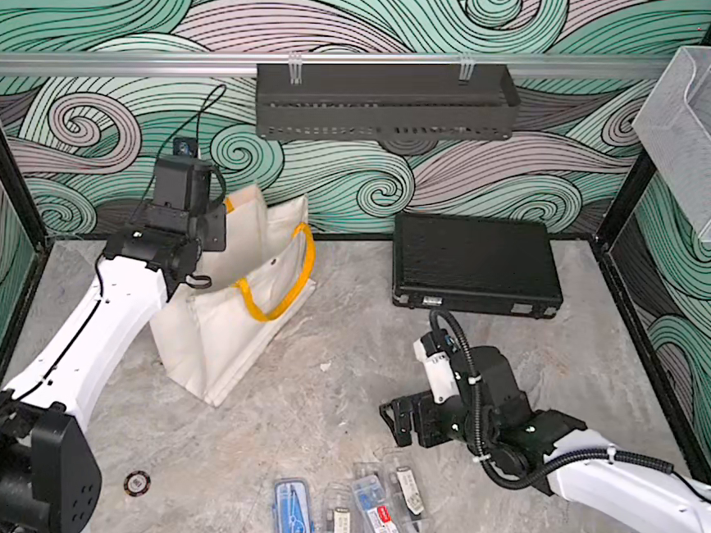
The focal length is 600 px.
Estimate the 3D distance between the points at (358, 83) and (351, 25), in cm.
8.7
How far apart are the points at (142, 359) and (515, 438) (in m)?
0.66
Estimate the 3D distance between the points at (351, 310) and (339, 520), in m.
0.40
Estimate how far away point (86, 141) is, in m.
1.11
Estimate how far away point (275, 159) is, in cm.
114.4
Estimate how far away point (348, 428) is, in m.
0.96
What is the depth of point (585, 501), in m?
0.58
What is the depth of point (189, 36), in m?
0.96
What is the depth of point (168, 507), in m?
0.88
